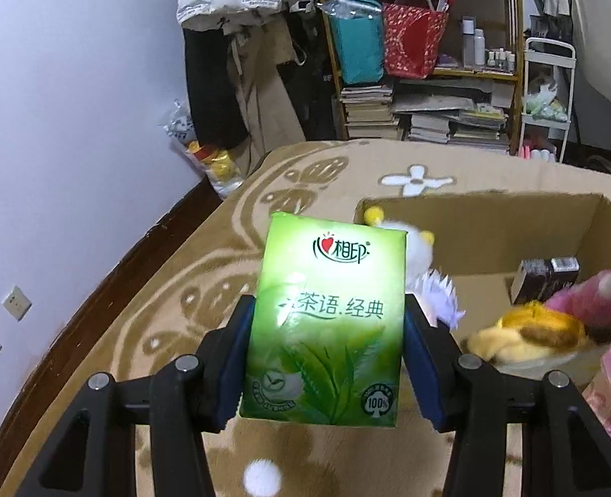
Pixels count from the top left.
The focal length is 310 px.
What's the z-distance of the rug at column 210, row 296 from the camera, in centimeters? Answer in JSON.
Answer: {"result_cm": 37.9}
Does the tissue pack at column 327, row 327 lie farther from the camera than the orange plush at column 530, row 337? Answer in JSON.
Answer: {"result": false}
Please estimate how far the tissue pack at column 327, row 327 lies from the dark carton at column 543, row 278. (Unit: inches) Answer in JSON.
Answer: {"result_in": 9.5}
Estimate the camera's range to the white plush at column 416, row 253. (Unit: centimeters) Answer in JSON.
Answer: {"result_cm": 23.7}
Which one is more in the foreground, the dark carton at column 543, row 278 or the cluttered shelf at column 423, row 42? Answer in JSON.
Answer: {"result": "dark carton"}
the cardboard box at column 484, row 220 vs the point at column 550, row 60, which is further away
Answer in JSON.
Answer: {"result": "point at column 550, row 60"}
